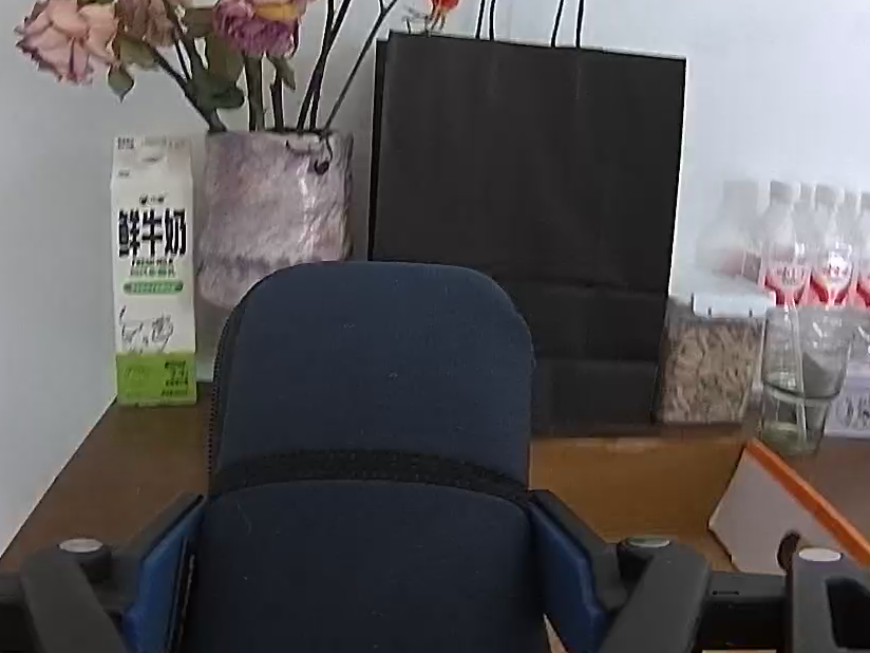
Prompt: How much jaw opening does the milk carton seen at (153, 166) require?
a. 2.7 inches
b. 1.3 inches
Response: a. 2.7 inches

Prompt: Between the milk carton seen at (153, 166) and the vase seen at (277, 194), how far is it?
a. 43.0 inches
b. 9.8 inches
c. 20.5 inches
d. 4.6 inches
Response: d. 4.6 inches

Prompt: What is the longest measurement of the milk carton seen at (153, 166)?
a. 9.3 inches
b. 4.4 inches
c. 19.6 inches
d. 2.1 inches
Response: a. 9.3 inches

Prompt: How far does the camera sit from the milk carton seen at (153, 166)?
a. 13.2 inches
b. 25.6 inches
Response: b. 25.6 inches

